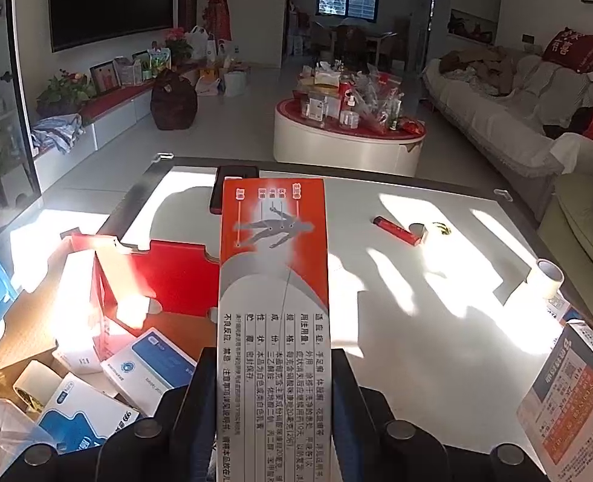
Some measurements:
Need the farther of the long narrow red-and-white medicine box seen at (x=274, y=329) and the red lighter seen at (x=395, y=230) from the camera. red lighter
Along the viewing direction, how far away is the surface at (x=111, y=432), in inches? 8.1
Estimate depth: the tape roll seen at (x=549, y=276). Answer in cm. 42.2
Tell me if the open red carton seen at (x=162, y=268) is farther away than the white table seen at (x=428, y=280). nope
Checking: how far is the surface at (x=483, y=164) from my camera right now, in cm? 243.6
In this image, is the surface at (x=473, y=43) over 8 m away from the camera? nope
